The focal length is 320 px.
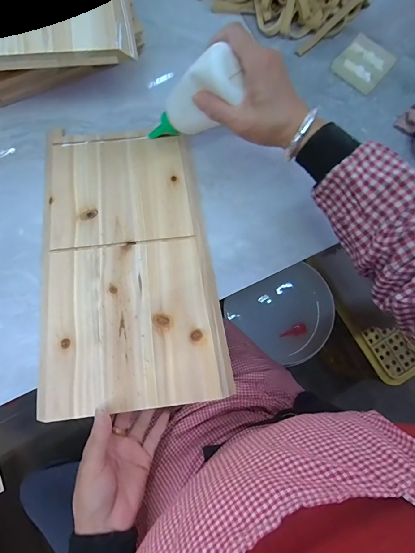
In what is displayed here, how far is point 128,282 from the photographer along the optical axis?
0.40 m

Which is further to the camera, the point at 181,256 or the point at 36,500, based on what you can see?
the point at 36,500

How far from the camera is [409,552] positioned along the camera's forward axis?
0.16 m

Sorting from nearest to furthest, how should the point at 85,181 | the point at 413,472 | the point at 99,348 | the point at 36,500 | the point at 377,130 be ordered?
the point at 413,472
the point at 99,348
the point at 85,181
the point at 377,130
the point at 36,500

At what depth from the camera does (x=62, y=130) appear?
1.485ft

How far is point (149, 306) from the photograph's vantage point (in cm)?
39.7

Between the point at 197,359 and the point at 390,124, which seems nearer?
the point at 197,359

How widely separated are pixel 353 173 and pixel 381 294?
132 mm

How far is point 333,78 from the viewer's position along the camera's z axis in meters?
0.49

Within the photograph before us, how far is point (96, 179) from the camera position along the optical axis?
427 millimetres

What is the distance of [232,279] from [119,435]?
0.24 m

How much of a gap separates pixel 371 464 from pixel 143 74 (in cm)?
52.3

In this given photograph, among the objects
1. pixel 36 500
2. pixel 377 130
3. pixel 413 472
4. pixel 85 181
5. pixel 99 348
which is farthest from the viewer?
pixel 36 500

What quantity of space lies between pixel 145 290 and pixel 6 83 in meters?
0.34

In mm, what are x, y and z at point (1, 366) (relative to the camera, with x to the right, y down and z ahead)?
(-253, 110, 396)

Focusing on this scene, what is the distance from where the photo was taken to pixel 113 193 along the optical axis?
1.390 feet

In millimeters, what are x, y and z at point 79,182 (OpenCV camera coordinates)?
(-168, -123, 424)

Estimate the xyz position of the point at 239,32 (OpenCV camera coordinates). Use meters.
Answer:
(0.030, -0.233, 0.307)

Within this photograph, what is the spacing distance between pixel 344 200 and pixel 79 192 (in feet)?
1.05

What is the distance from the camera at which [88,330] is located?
39.0 centimetres

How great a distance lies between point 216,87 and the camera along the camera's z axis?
0.33 meters

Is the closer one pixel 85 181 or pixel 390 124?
pixel 85 181

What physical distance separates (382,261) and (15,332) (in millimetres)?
435
